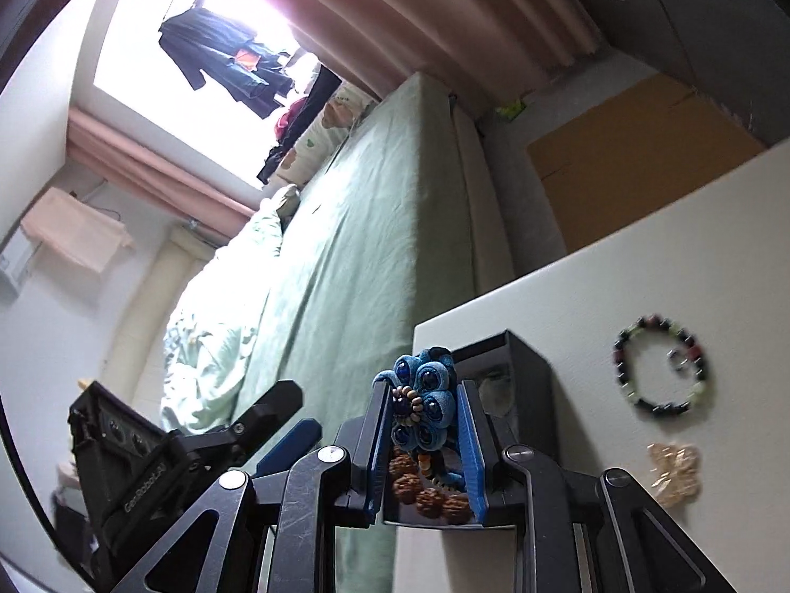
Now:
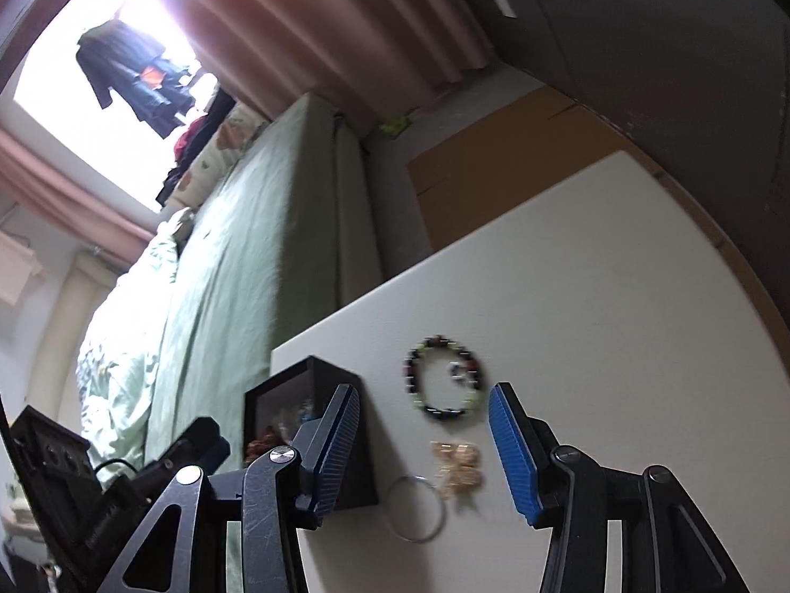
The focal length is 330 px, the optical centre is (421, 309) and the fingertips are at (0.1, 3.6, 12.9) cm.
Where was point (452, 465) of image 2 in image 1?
[671, 472]
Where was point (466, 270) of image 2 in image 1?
[671, 246]
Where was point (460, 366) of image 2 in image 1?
[682, 353]
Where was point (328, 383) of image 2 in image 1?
[521, 362]
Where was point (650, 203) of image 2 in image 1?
out of view
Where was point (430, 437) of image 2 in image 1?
[643, 436]
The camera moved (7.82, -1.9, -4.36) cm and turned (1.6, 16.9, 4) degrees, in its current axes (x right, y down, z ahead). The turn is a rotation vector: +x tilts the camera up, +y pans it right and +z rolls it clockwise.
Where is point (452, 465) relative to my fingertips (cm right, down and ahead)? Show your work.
Same point in image 1: (671, 472)
Lens distortion: too large to triangulate
Estimated depth ~ 19.8 cm
Right of the camera ~ 2.0 cm
Down from the camera ~ 10.2 cm
Offset = (right, down, depth) - fingertips = (2.0, 10.2, 19.8) - (0.1, 3.6, 12.9) = (1.9, 6.6, 6.9) cm
Is that point where the fingertips would close? no
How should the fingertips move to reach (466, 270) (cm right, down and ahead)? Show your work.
Same point in image 1: (671, 246)
Lens distortion: too large to triangulate
Estimated depth ~ 26.4 cm
Right of the camera = (x - centre x) * depth / focal length = (466 - 421) * 26.4 / 330 = 3.6 cm
Down from the camera = (y - centre y) * depth / focal length = (270 - 309) * 26.4 / 330 = -3.1 cm
Offset = (right, down, depth) - fingertips = (3.6, -3.1, 26.4) - (0.1, 3.6, 12.9) = (3.5, -6.7, 13.5) cm
Is that point where the fingertips would close? no
